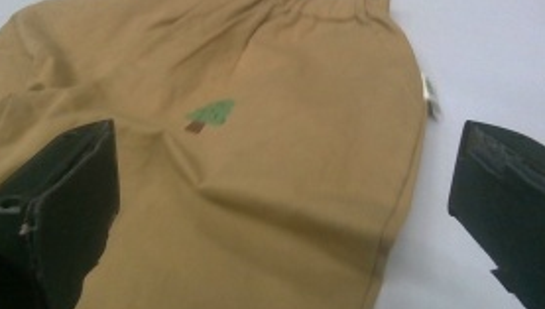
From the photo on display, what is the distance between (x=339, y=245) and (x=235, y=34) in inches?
6.93

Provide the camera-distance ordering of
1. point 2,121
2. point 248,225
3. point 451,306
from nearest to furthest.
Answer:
point 451,306
point 248,225
point 2,121

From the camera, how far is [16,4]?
37.8 centimetres

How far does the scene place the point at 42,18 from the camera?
33.1 cm

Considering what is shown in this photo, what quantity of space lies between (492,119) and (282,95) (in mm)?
115

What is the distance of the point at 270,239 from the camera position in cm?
19.2

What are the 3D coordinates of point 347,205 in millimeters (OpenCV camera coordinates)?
(34, 23, 202)

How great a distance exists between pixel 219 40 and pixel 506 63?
184mm

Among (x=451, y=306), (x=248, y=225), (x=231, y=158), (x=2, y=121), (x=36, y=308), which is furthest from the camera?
(x=2, y=121)

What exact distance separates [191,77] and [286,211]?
0.123m

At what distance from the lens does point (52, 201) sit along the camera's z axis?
0.065m

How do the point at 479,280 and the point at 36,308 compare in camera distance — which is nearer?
the point at 36,308

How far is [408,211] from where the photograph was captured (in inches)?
7.79

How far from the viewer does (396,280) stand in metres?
0.177

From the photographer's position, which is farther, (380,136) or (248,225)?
(380,136)

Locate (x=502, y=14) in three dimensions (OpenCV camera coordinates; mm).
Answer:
(164, -100, 311)

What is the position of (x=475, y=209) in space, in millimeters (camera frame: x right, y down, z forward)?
(41, 11, 90)

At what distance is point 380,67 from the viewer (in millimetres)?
261

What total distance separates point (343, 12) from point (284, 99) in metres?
0.095

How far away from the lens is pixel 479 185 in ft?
0.288

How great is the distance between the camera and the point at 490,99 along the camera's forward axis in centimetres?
24.6

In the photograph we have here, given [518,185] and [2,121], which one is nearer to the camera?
[518,185]

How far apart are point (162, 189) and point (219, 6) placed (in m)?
0.173
